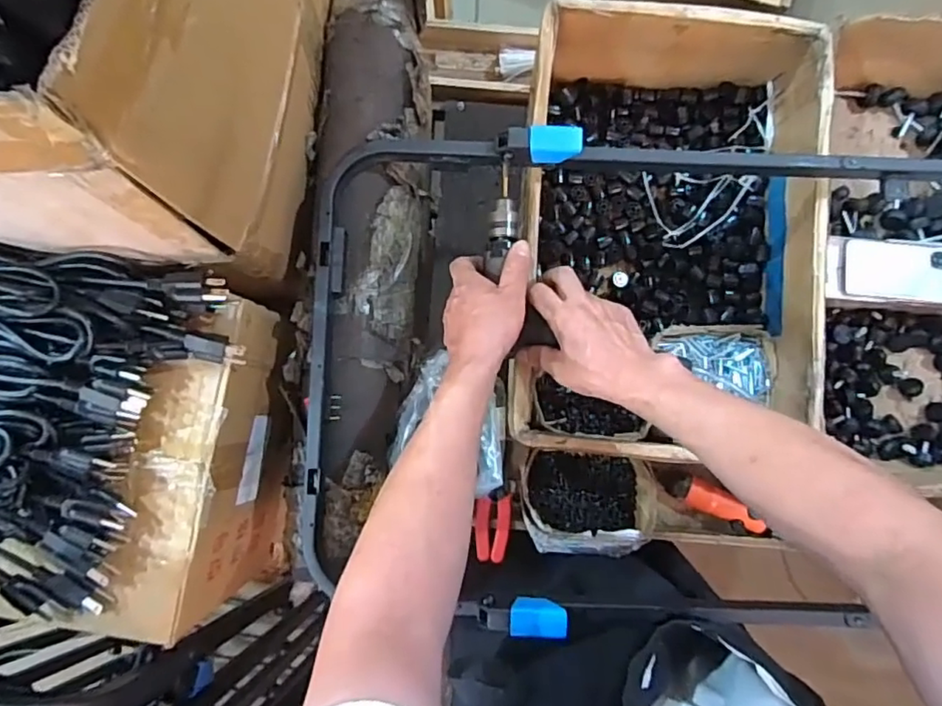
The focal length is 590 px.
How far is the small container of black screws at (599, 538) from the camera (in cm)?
78.6
